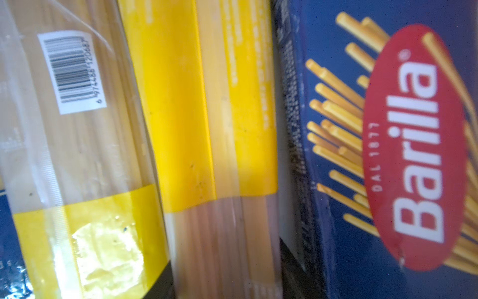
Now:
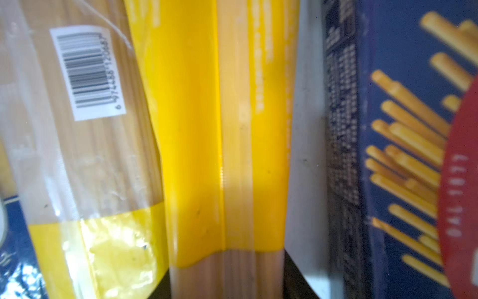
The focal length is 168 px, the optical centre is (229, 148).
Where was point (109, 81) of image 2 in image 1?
[91, 79]
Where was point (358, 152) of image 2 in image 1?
[301, 127]
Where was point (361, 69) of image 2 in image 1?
[297, 58]
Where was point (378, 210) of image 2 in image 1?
[321, 177]
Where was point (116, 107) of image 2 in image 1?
[97, 101]
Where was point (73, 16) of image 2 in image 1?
[58, 23]
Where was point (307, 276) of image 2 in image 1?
hidden
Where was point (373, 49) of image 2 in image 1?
[305, 42]
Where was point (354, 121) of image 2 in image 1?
[296, 102]
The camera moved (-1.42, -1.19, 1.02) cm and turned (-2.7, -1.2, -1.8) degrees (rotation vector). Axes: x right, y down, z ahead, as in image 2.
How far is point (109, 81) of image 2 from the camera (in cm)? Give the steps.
Match in image 1: (91, 79)
Lens distortion: small
Corrected for the turn = (91, 79) rotated by (2.7, 1.2, 1.8) degrees = (96, 67)
Disparity in y = 67 - 81 = -14 px
Pixels from centre = 67 - 148 = -81 px
Depth = (focal length · move down - pixels from centre · move ahead) / disparity = (168 · (-1.19) - (-81) · 1.02) / (-14) = (-199.92 - (-82.62)) / (-14) = -117.3 / (-14) = 8.4 cm
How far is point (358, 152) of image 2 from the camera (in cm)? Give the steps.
Match in image 1: (301, 127)
Lens distortion: small
Corrected for the turn = (301, 127) rotated by (2.7, 1.2, 1.8) degrees = (306, 121)
Disparity in x = 306 - 358 = -52 px
Pixels from centre = 306 - 229 = 77 px
Depth = (focal length · move right - pixels from centre · move ahead) / disparity = (168 · (-1.42) - 77 · 1.02) / (-52) = (-238.56 - 78.54) / (-52) = -317.1 / (-52) = 6.1 cm
